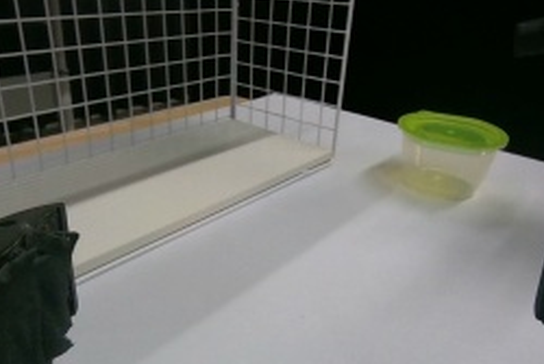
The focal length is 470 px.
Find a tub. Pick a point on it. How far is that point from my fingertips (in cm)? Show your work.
Where the fingertips would meet: at (301, 238), depth ≈ 11.4 cm
Tub: at (451, 149), depth ≈ 42.8 cm
Ahead = object depth - fingertip depth = 42.8 - 11.4 = 31.4 cm
Right of the fingertips ≈ 16.3 cm
Down from the fingertips ≈ -6.0 cm
Straight-line distance = √(ahead² + right² + down²) = √(31.4² + 16.3² + (-6.0)²) = 35.9 cm
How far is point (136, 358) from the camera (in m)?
0.26
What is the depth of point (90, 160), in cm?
46.2
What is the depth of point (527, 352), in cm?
28.1
